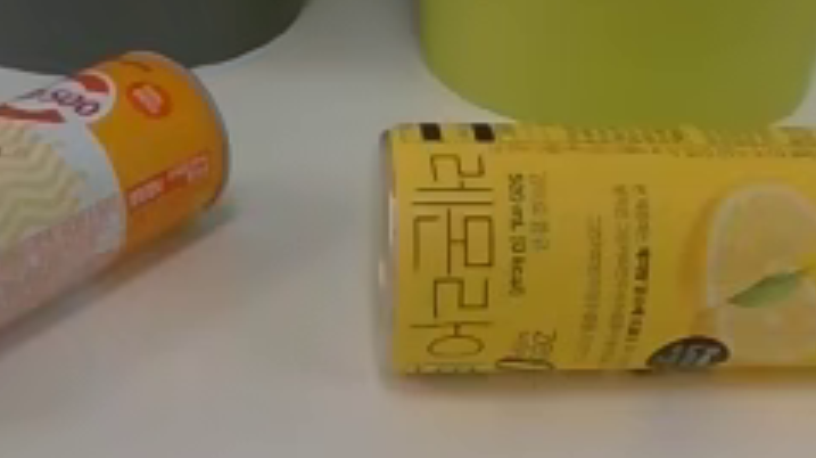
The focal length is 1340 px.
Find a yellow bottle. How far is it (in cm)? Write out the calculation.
Pixel: (469, 244)
Opposite edges: (761, 135), (761, 364)
Apparent size = 364 - 135 = 229 px
True size: about 5.9 cm
Distance from the camera = focal length * true size / apparent size = 1340 * 5.9 / 229 = 34.5 cm
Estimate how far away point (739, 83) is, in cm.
48.2
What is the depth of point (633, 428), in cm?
34.4
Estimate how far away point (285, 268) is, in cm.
40.1
